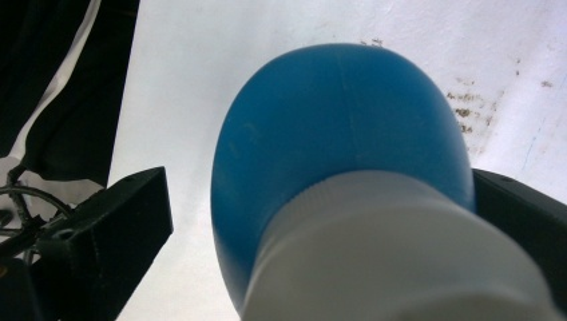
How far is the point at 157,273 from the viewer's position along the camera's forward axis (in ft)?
0.789

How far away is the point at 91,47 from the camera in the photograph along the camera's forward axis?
27.5cm

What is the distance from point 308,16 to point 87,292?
19.2 centimetres

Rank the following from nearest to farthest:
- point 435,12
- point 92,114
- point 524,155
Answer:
point 435,12, point 524,155, point 92,114

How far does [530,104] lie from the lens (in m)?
0.207

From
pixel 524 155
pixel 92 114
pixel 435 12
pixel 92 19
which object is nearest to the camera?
pixel 435 12

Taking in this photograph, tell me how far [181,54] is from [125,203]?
15.7 cm

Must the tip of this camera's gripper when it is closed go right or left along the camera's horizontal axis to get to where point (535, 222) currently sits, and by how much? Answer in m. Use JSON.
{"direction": "right", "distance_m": 0.050}

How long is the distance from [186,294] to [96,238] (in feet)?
0.694

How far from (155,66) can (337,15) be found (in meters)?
0.130

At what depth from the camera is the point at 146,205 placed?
83 millimetres

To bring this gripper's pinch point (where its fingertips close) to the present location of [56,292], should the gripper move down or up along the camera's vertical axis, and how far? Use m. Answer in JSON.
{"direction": "down", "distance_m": 0.018}

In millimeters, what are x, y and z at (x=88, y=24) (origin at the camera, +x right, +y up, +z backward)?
(-181, 128, -270)

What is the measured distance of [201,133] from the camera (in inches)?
8.39

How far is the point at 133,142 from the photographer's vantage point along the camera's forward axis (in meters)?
0.215

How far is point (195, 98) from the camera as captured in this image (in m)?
0.207

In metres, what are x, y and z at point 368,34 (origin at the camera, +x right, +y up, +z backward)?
(0.059, 0.086, -0.196)

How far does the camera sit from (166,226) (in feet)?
0.312

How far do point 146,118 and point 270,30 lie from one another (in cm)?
10.9

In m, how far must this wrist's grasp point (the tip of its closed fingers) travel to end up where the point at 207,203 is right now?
0.135

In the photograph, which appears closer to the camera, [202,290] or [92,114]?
[202,290]

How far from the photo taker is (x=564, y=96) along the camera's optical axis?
0.674 feet

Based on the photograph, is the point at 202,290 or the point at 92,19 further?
the point at 92,19

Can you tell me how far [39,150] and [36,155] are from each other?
0.010 m

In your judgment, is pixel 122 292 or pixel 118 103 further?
pixel 118 103

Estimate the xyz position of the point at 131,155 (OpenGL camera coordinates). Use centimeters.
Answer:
(-11.3, 0.4, -21.7)

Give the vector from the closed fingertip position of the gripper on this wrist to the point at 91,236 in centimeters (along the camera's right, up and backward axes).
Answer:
(-4.9, -0.7, 5.2)
